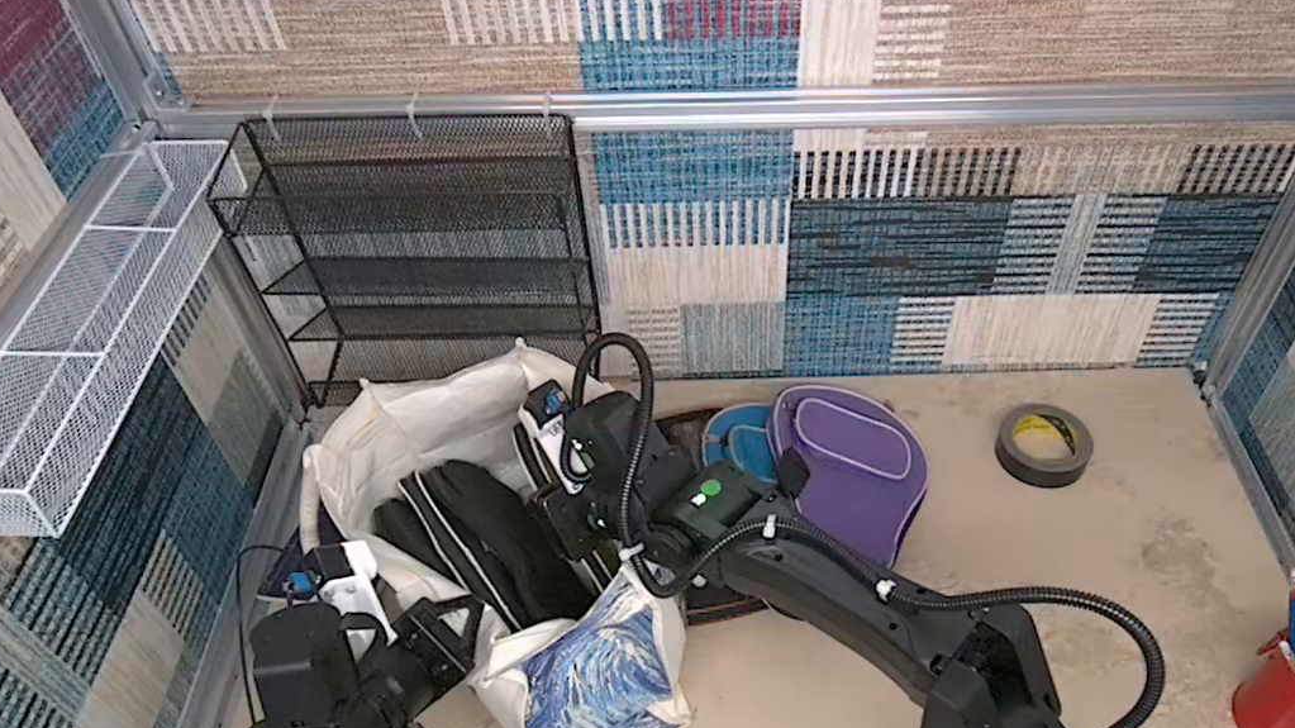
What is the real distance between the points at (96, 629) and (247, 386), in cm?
38.7
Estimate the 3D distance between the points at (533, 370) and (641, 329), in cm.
33.3
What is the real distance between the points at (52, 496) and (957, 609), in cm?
64.6
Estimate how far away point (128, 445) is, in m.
0.923
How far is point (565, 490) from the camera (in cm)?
82.4
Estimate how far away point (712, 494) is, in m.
0.704
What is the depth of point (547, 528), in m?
0.832
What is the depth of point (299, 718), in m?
0.601
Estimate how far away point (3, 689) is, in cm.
76.0
